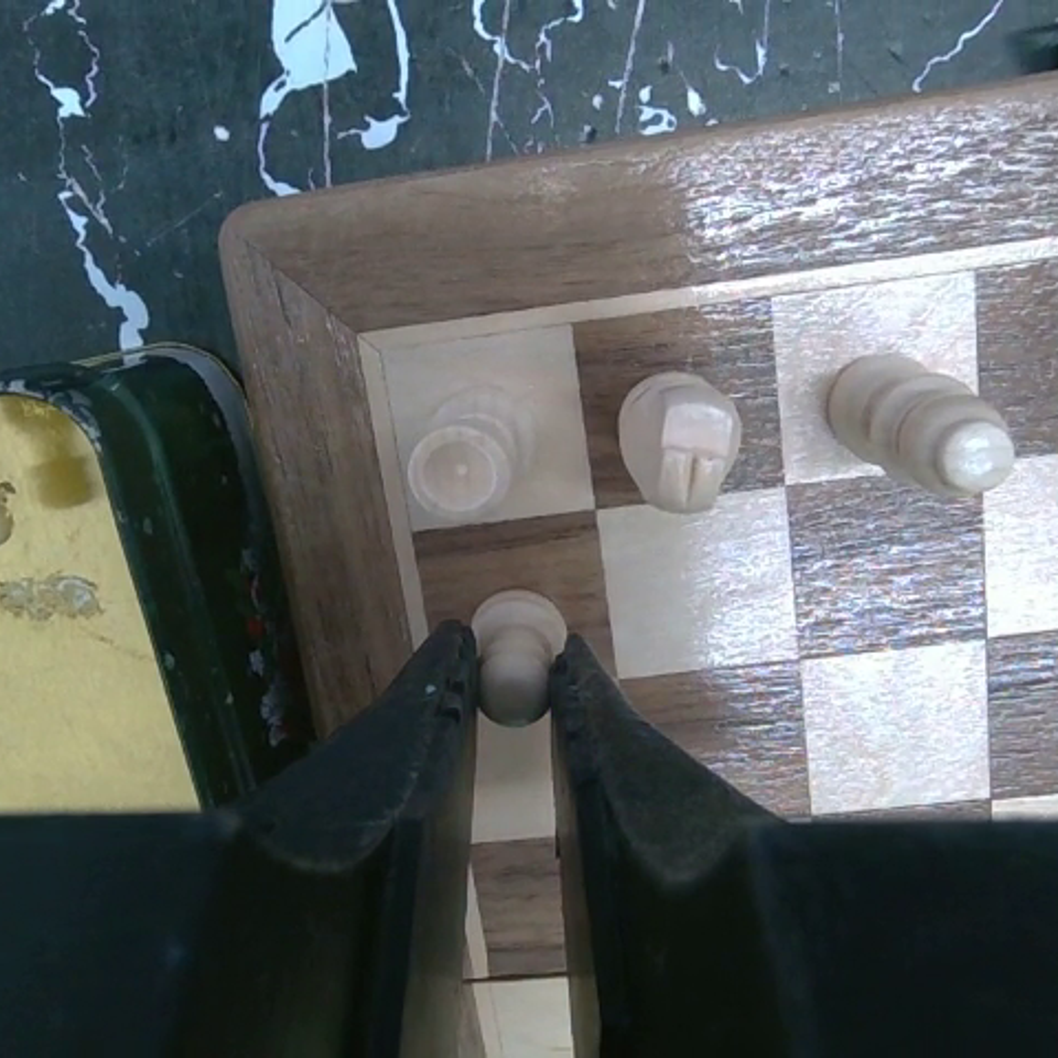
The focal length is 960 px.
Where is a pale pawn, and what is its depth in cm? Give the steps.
Position in the image: (911, 419)
Endpoints: (900, 478), (945, 375)
Size in the image = sqrt((945 - 900)**2 + (478 - 375)**2) = 112 px
Real size ~ 1.4 cm
Distance from the camera = focal length * real size / size in the image = 960 * 1.4 / 112 = 12.0 cm
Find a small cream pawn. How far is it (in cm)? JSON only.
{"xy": [521, 633], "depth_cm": 15.0}
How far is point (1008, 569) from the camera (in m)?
0.153
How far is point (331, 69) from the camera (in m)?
0.164
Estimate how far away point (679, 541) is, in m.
0.155
